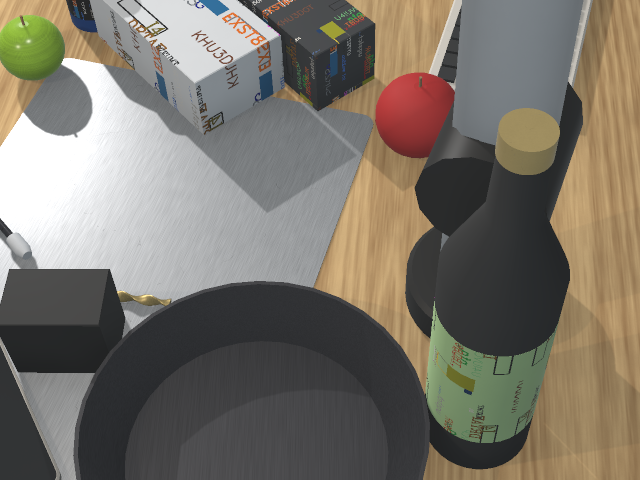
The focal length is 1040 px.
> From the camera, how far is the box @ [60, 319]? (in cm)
around 73.6 centimetres
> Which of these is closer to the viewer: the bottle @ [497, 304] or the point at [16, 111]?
the bottle @ [497, 304]
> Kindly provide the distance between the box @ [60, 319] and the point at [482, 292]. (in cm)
around 31.7 centimetres
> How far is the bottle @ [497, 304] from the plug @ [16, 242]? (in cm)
around 44.0 centimetres
